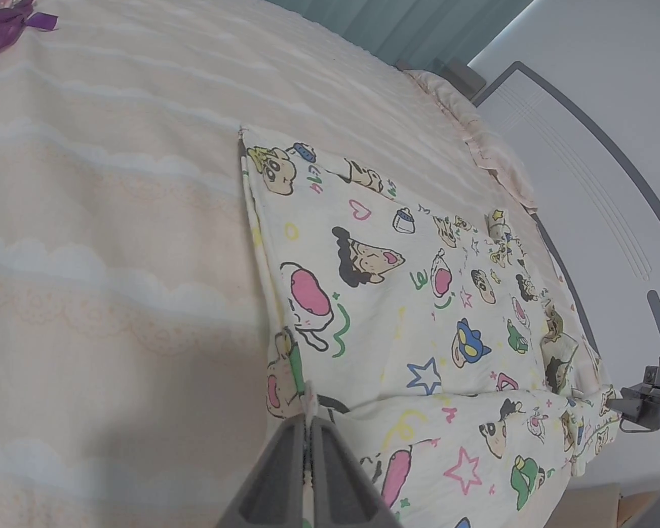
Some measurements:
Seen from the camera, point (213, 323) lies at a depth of 10.5cm.
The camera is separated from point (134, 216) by 10.9cm.
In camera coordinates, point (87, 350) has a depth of 7.1cm.
